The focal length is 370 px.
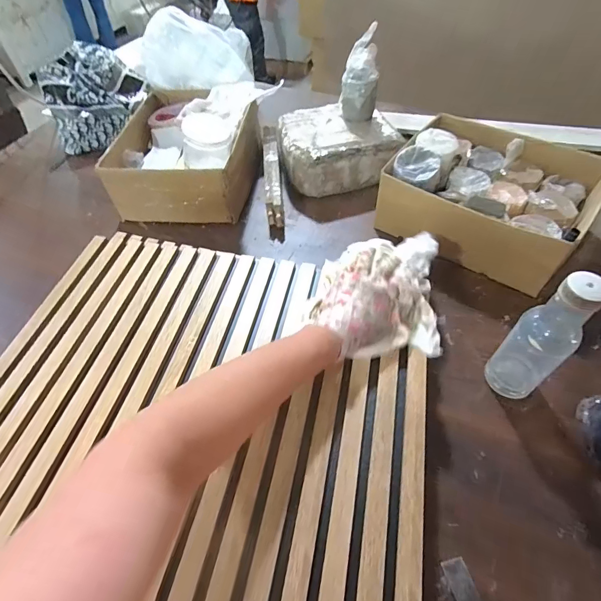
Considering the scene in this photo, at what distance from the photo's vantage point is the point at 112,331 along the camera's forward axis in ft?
1.62

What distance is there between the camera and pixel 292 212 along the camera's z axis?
2.502 ft

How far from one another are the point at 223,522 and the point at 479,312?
47.9cm

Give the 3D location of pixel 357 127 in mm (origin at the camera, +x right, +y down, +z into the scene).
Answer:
(117, -355, 766)

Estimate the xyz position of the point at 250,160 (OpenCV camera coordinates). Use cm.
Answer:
(-10.8, -30.3, 80.5)

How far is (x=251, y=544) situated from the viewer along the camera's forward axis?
0.34m

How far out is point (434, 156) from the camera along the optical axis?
0.63 metres

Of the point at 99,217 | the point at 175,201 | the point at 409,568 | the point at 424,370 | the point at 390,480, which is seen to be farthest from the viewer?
the point at 99,217

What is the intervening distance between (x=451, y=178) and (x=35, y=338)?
2.319 ft

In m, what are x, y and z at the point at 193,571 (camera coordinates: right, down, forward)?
(-0.095, 0.239, 0.329)

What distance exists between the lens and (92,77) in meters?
0.86

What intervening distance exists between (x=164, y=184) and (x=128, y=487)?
0.59 m

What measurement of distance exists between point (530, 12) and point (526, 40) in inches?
2.94

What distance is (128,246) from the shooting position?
58.4 cm

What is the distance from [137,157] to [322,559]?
785mm

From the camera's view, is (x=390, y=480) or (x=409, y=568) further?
(x=390, y=480)

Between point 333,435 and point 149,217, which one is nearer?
point 333,435

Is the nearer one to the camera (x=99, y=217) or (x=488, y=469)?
(x=488, y=469)

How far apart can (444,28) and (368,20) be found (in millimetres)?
297

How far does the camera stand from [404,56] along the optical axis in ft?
4.73

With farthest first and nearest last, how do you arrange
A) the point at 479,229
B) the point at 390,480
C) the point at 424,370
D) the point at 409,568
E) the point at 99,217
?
1. the point at 99,217
2. the point at 479,229
3. the point at 424,370
4. the point at 390,480
5. the point at 409,568

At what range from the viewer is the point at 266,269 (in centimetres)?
54.6

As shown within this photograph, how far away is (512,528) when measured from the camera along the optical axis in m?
0.42
